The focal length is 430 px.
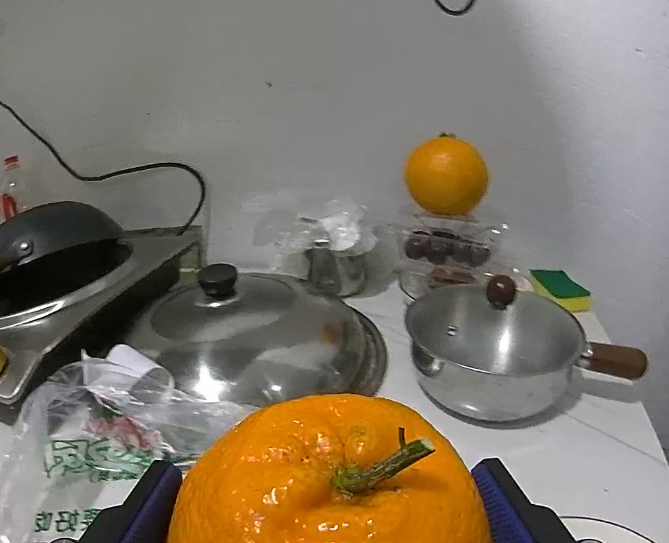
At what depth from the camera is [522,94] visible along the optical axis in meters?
0.519

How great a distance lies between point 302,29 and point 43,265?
1.625 ft

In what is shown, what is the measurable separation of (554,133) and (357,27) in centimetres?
30.8

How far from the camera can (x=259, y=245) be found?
2.303ft

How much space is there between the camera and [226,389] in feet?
1.112

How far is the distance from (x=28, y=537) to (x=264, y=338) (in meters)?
0.260

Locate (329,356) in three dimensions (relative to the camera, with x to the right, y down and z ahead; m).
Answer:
(-0.004, 0.077, 0.387)

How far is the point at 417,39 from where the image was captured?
20.81 inches

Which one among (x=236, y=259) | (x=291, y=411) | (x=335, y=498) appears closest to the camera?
(x=335, y=498)

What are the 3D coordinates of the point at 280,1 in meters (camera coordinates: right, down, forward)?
(-0.077, -0.411, 0.548)

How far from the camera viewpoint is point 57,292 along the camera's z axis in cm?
43.5

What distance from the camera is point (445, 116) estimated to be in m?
0.560

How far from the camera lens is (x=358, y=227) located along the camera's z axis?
531 mm

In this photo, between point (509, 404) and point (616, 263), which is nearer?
point (509, 404)

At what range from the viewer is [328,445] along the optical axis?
85 millimetres

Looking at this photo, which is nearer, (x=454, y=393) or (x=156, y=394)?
(x=156, y=394)

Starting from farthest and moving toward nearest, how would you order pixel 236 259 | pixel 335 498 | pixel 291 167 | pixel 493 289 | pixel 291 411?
pixel 236 259
pixel 291 167
pixel 493 289
pixel 291 411
pixel 335 498

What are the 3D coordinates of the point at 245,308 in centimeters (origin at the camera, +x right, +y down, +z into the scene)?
(-8.7, 3.5, 41.1)

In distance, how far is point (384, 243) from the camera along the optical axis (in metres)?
0.595

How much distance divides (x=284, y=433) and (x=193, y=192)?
26.30 inches

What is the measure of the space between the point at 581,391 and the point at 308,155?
0.483 m

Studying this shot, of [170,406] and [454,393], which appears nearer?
[170,406]

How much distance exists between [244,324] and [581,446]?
12.58 inches
